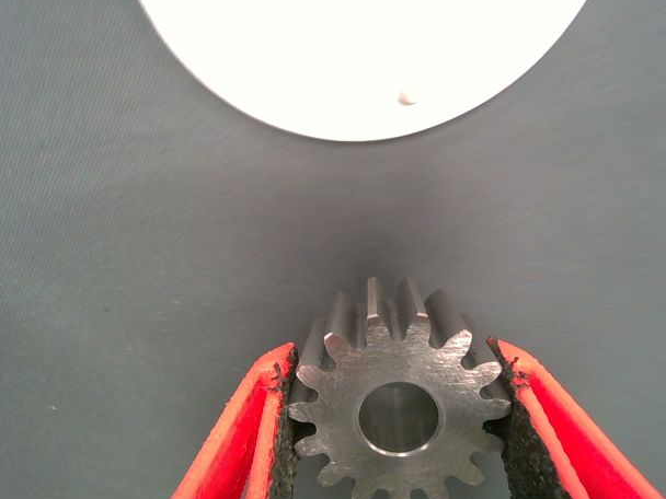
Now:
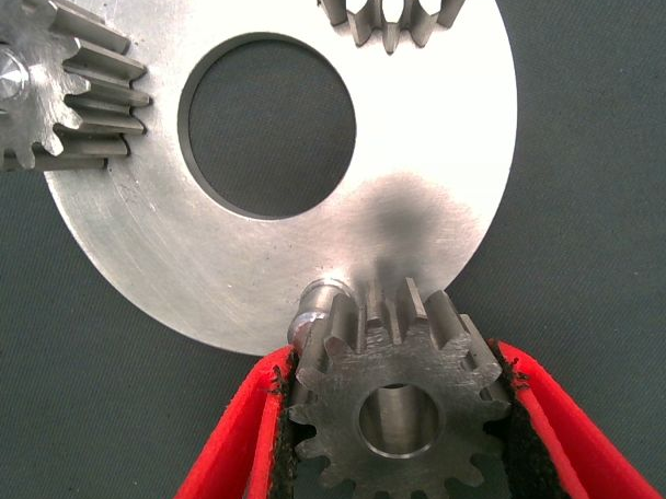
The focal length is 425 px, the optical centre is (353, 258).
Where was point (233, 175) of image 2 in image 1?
out of view
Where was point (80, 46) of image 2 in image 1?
out of view
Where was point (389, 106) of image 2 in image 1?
out of view
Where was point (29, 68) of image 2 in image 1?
out of view
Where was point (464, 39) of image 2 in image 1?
out of view
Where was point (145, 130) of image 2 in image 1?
out of view
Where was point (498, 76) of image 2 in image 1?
out of view
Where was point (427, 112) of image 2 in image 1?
out of view
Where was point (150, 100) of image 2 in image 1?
out of view
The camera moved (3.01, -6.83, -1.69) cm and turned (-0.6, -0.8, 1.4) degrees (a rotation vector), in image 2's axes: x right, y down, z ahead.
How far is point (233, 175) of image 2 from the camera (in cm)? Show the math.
Match in image 1: out of view, so can't triangulate
Depth by eye ≈ 12.6 cm
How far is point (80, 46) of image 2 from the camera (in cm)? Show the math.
Match in image 1: out of view, so can't triangulate
Depth by eye ≈ 8.8 cm
